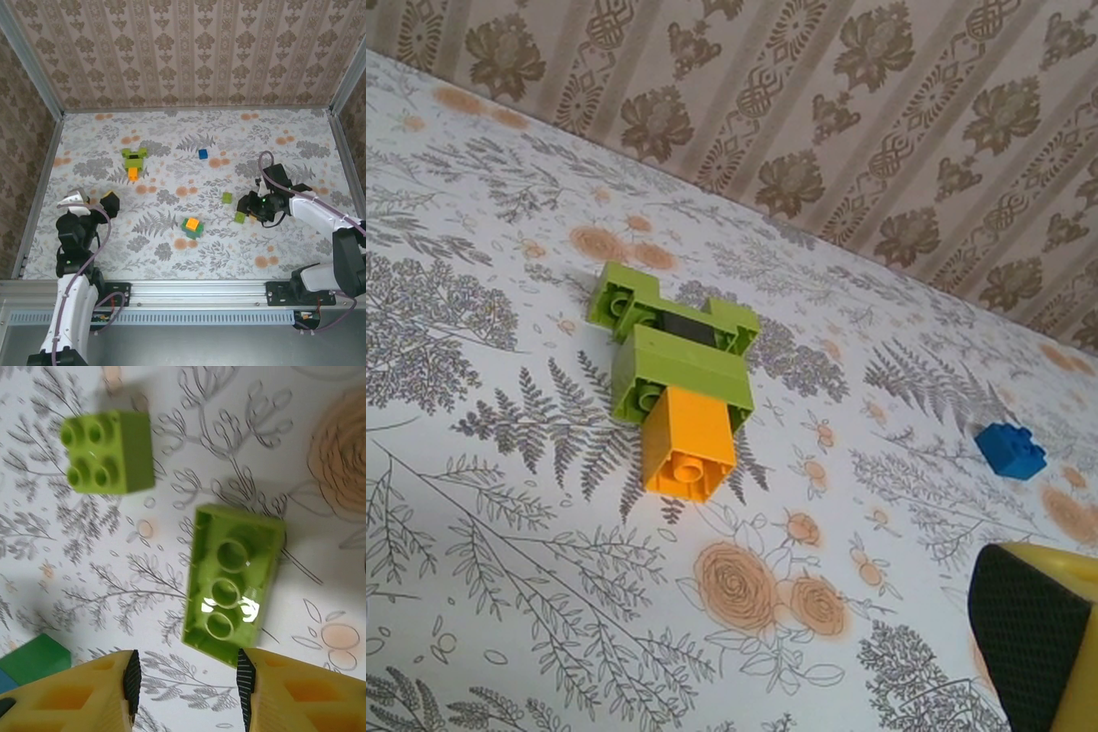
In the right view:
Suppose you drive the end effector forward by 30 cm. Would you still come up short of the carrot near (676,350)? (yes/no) No
